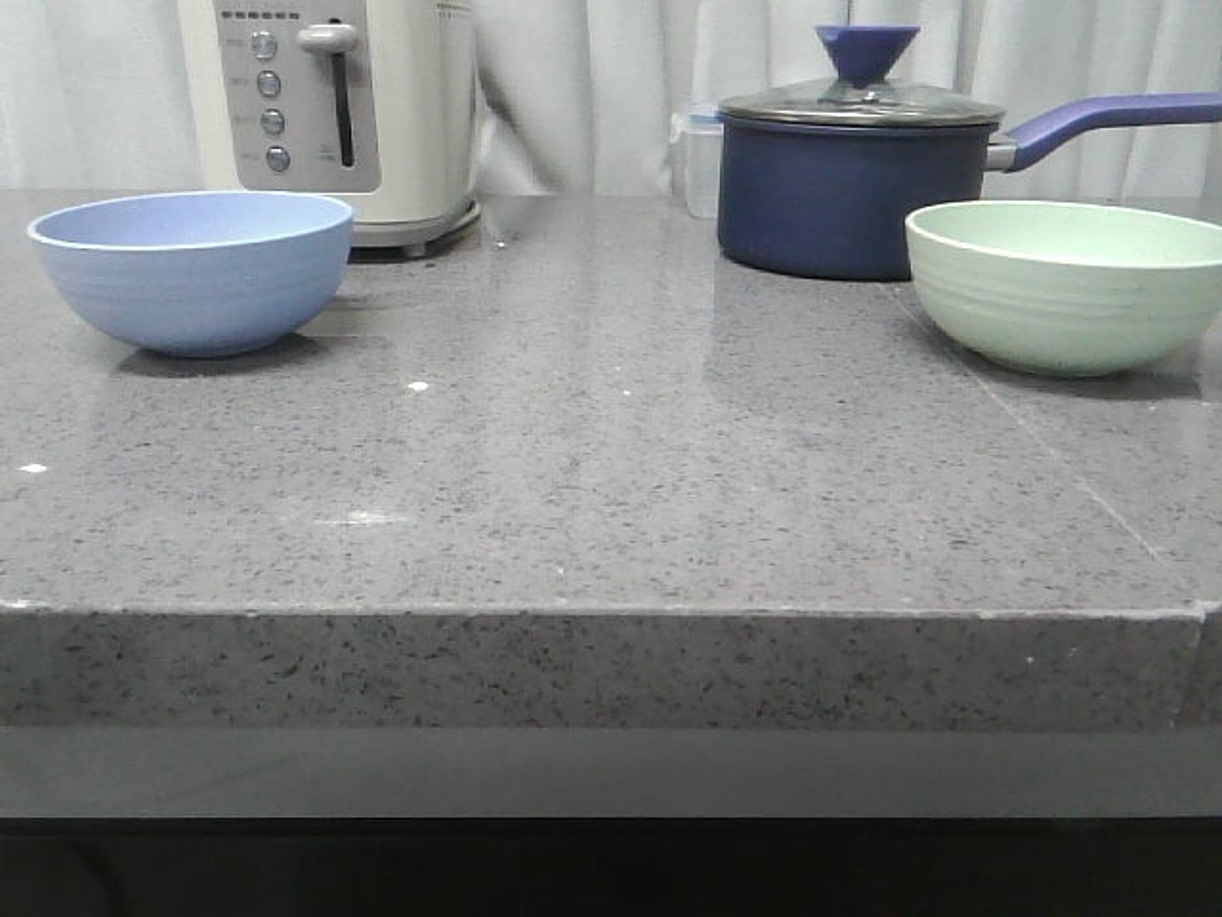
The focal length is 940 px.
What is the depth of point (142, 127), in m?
0.81
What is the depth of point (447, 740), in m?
0.28
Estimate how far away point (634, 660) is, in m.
0.25
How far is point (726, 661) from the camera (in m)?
0.25
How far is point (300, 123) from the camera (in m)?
0.55
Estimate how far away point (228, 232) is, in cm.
48.8
